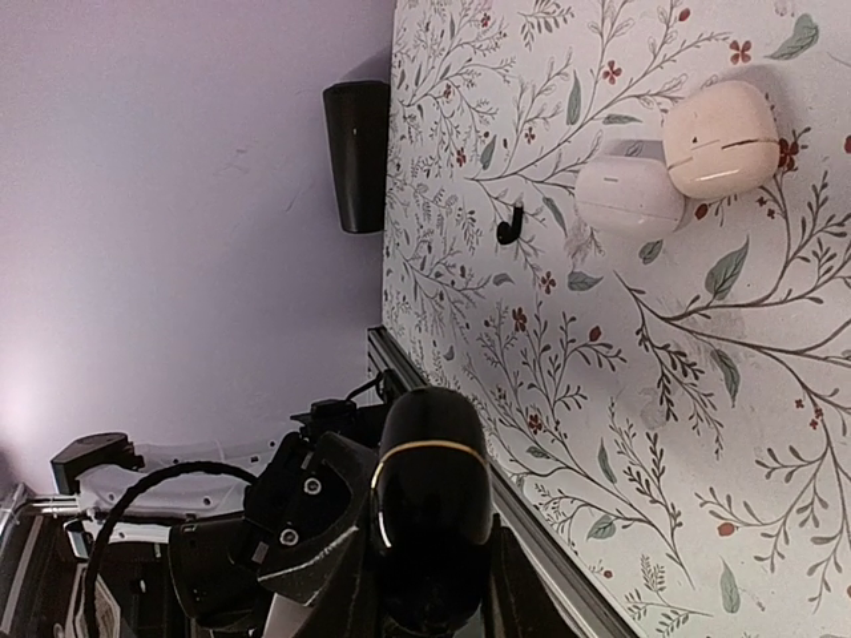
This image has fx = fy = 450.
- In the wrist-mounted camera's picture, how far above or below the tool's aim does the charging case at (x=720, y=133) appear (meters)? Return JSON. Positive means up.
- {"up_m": 0.091}
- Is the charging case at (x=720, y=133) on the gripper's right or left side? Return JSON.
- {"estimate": "right"}
